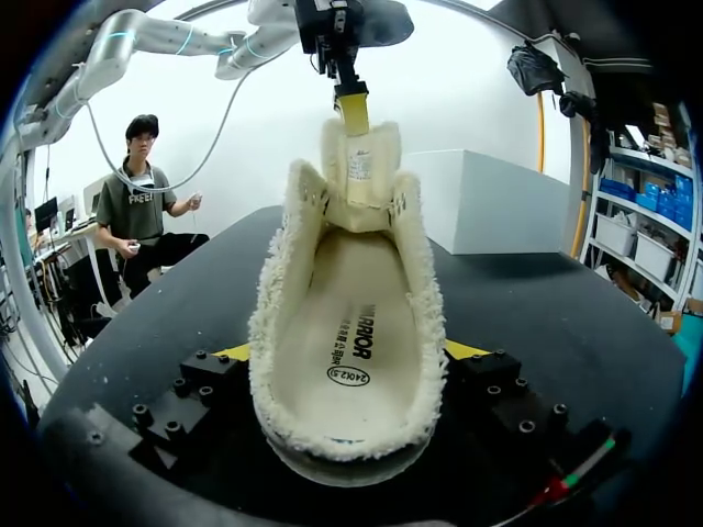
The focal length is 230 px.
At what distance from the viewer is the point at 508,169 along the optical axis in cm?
25.3

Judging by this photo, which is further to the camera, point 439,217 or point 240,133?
point 240,133

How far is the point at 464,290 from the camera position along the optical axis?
20.2 cm

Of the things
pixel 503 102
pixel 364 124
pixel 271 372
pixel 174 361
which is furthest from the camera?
pixel 503 102

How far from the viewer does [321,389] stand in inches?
2.95

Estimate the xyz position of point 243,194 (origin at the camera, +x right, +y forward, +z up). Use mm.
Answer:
(-760, 1440, 466)

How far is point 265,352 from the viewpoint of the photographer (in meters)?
0.069

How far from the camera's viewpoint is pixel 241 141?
1.286 meters

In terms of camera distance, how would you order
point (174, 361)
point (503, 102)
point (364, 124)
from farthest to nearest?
point (503, 102)
point (364, 124)
point (174, 361)

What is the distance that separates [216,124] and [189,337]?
168.9 cm

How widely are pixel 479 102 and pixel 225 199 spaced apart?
195.3cm

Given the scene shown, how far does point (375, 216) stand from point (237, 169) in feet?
5.111

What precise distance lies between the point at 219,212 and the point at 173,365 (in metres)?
1.684

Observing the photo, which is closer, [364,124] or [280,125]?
[364,124]

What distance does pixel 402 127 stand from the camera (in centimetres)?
129.1

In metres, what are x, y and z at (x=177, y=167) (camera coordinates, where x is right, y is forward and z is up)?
(-1.341, 1.286, 0.723)

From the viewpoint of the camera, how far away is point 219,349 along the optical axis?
12.1 centimetres

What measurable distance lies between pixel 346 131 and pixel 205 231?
177.1cm

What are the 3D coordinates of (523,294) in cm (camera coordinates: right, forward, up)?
(17.6, 18.9, -3.4)

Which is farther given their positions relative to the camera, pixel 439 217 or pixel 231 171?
pixel 231 171

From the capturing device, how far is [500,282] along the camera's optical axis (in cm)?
21.4

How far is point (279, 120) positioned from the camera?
1.249 m

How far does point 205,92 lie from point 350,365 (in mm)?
1908
